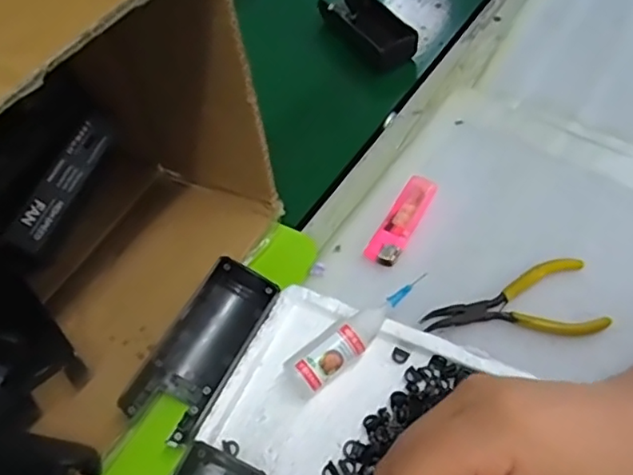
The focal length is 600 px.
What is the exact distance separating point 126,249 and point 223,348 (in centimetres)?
10.9

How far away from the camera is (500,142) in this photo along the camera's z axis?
0.47 m

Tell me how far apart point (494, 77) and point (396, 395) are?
1.004ft

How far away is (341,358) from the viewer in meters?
0.34

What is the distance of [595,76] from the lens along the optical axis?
0.51 metres

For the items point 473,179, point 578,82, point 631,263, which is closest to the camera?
point 631,263

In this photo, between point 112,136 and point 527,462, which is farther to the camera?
point 112,136

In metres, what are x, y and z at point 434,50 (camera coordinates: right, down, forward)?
(0.116, -0.184, 0.589)

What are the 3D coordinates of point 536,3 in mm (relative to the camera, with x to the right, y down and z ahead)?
(213, -226, 572)

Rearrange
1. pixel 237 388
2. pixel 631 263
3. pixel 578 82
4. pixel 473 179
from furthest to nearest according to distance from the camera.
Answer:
pixel 578 82 → pixel 473 179 → pixel 631 263 → pixel 237 388

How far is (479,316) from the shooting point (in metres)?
0.38

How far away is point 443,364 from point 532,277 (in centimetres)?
9.7

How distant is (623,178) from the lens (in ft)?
1.48

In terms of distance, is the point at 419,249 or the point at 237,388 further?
the point at 419,249

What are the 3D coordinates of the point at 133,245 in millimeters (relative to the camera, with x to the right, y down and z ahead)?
(-128, 6, 434)

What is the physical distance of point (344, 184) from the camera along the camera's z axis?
0.47m

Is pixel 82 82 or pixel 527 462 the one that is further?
pixel 82 82

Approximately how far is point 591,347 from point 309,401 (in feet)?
0.59

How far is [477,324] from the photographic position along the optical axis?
38.2 cm

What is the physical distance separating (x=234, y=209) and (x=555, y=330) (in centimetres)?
23.4

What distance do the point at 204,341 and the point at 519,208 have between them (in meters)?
0.24

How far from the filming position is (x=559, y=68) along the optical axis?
515 millimetres

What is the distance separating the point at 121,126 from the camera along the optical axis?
17.77 inches
